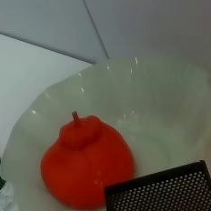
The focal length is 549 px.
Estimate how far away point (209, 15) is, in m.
0.487
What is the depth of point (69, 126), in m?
0.506
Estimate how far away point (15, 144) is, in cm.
55.4
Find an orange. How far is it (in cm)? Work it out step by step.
Location: (86, 161)
Edges: (63, 204), (113, 128)
Size in the image = √((113 - 63)² + (204 - 128)²) = 91 px
Real size ≈ 8.4 cm
Depth = focal length · real size / size in the image = 549 · 8.4 / 91 = 50.7 cm
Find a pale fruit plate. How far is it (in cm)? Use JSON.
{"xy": [184, 94], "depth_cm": 53.3}
